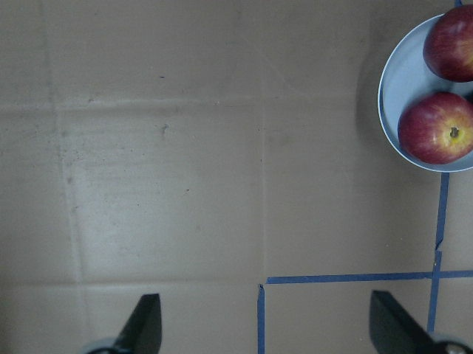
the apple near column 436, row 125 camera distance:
35.5cm
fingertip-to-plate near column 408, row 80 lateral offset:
18.9cm right
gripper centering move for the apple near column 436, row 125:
19.4cm right; 9.4cm up
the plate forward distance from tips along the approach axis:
25.8cm
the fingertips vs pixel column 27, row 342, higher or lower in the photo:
higher
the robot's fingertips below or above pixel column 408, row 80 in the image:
below
